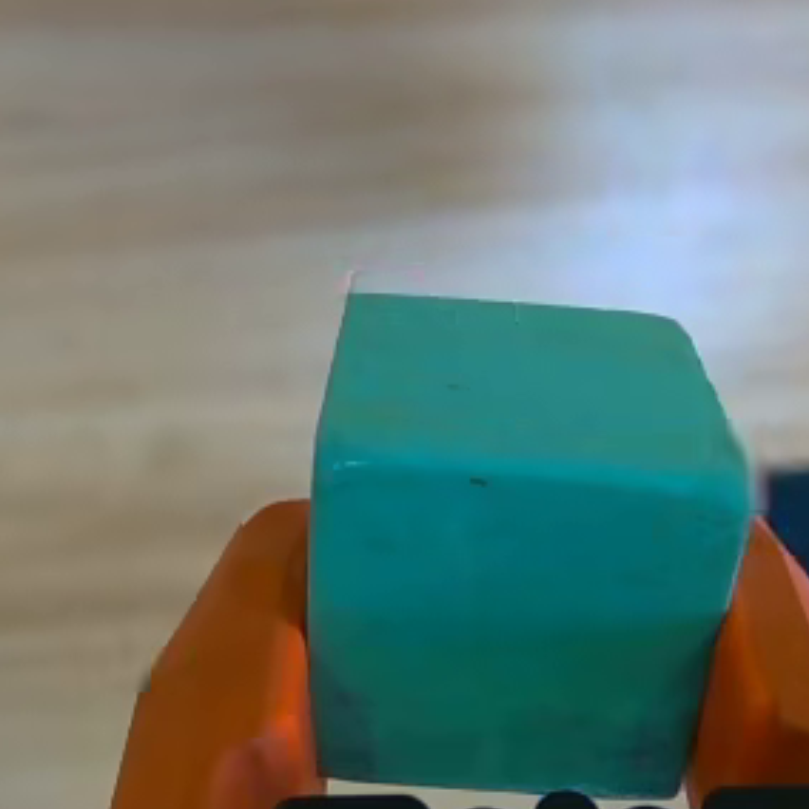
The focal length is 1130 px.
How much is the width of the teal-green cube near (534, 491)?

It measures about 3.9 cm.

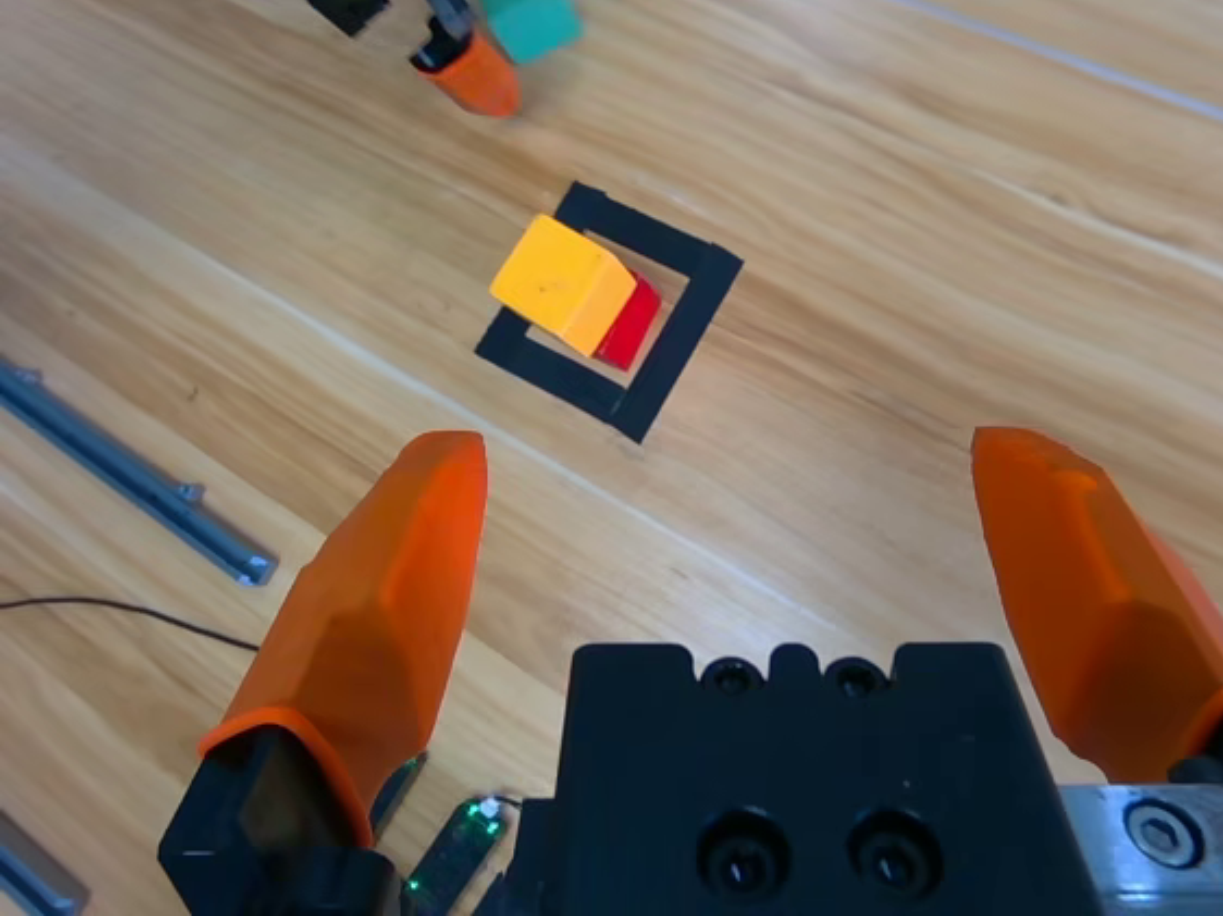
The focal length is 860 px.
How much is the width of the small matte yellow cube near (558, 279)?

It measures about 5.0 cm.

